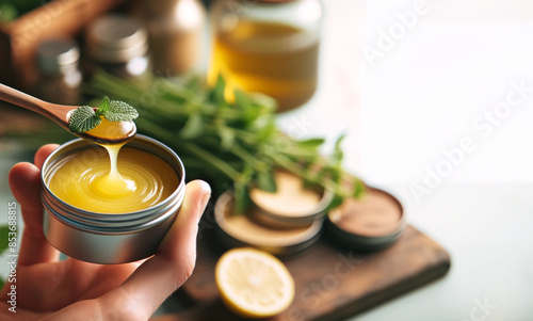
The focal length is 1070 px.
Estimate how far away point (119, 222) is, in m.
0.557
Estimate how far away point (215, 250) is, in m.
0.785
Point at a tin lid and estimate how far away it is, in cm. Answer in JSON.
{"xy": [261, 233], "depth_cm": 79.0}
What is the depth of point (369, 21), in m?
1.034
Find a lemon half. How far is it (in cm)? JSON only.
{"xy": [254, 283], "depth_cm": 73.9}
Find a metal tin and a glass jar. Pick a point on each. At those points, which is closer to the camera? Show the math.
Metal tin: at (110, 226), depth ≈ 55.7 cm
Glass jar: at (117, 47), depth ≈ 87.5 cm
Compare the depths: 55.7 < 87.5
Closer: metal tin
